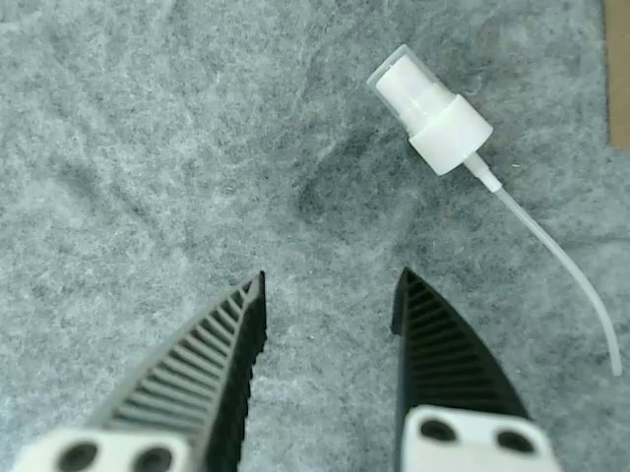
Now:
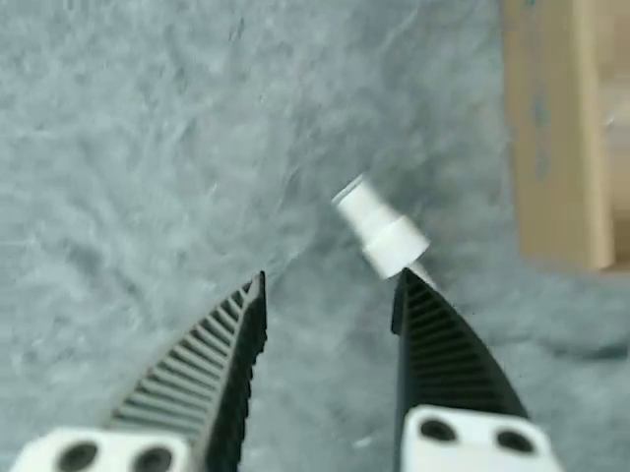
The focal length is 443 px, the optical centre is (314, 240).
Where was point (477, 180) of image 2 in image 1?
[554, 42]
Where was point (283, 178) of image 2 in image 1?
[303, 59]
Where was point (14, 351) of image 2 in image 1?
[22, 286]
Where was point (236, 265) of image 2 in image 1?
[254, 173]
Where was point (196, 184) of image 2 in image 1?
[195, 75]
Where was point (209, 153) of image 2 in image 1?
[207, 34]
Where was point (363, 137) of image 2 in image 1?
out of view
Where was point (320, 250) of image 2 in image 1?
[354, 149]
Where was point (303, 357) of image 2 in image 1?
[341, 276]
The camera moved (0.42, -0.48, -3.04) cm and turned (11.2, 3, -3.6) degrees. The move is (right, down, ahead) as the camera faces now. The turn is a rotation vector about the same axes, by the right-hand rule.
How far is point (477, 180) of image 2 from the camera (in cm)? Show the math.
Match in image 1: (554, 42)
Lens distortion: small
Corrected for the turn = (554, 42) rotated by (-11.2, -3, 3.6) degrees = (520, 155)
Parallax in x = 520 − 477 = 43 px
Pixels from centre = 520 − 314 = 206 px
Depth = (focal length × move right − pixels from centre × move ahead) ÷ parallax = (443 × 0.42 − 206 × (-3.04)) ÷ 43 = (186.06 − (-626.24)) ÷ 43 = 812.3 ÷ 43 = 18.9 cm
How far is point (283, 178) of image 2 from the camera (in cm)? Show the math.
Match in image 1: (303, 59)
Lens distortion: small
Corrected for the turn = (303, 59) rotated by (-11.2, -3, 3.6) degrees = (289, 152)
Parallax in y = 152 − 178 = -26 px
Pixels from centre = 152 − 240 = -88 px
Depth = (focal length × move down − pixels from centre × move ahead) ÷ parallax = (443 × (-0.48) − (-88) × (-3.04)) ÷ (-26) = (-212.64 − 267.52) ÷ (-26) = -480.16 ÷ (-26) = 18.5 cm
